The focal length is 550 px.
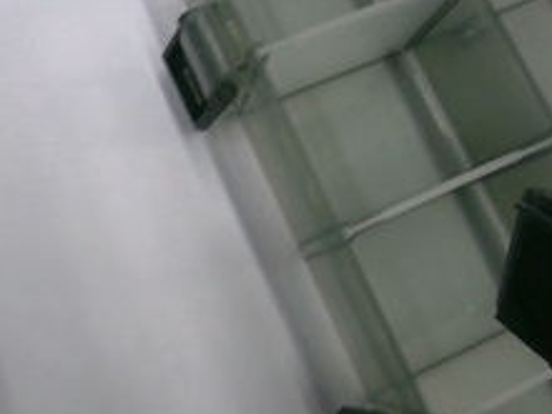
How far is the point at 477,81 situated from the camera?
6.63 inches

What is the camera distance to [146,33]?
0.175 metres

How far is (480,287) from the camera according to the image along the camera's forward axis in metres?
0.183

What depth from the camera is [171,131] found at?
171 mm

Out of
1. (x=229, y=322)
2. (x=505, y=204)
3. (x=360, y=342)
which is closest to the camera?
(x=360, y=342)

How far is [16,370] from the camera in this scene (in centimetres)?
14.9

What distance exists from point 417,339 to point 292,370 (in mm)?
40

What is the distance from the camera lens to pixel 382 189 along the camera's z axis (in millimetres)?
181

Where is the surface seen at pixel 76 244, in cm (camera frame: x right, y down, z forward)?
(-6.0, 1.1, 15.8)

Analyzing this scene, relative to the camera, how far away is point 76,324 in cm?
15.4

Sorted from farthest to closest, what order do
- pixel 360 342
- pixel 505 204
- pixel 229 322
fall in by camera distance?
pixel 505 204 > pixel 229 322 > pixel 360 342

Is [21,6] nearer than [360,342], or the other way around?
[360,342]

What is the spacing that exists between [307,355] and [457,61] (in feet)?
0.322

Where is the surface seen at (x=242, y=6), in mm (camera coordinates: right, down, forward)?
(-12, -67, 183)

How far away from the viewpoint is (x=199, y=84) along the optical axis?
0.153 metres

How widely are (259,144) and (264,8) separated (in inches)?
2.03

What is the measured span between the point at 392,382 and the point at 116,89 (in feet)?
0.383

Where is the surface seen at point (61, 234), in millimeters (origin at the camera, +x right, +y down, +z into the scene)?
(-65, 8, 158)

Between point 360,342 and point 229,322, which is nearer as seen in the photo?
point 360,342

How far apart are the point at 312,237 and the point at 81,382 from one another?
0.079 m

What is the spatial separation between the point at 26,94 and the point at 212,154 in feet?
0.204

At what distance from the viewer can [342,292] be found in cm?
13.7

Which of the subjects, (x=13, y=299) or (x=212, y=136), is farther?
(x=212, y=136)
